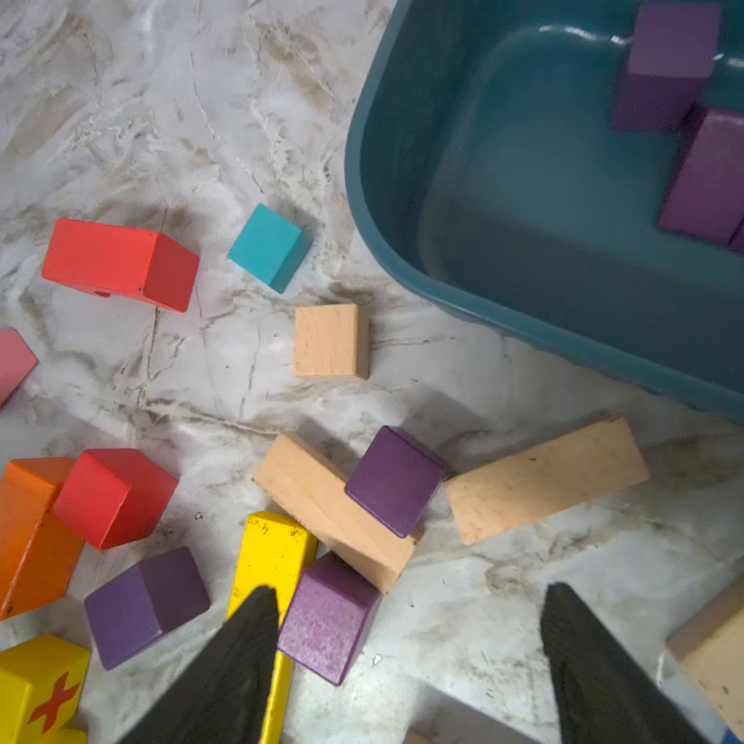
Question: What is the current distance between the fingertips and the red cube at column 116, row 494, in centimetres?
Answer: 15.2 cm

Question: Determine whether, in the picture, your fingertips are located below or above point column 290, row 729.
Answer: Above

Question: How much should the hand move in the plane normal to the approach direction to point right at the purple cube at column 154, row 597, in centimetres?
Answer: Left 10.7 cm, then down 6.7 cm

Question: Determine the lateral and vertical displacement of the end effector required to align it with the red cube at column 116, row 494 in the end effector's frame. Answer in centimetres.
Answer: Left 12.8 cm, then down 3.6 cm

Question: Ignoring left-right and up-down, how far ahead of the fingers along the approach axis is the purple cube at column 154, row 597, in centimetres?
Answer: 5.1 cm

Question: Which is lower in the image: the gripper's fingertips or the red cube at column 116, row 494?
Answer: The gripper's fingertips

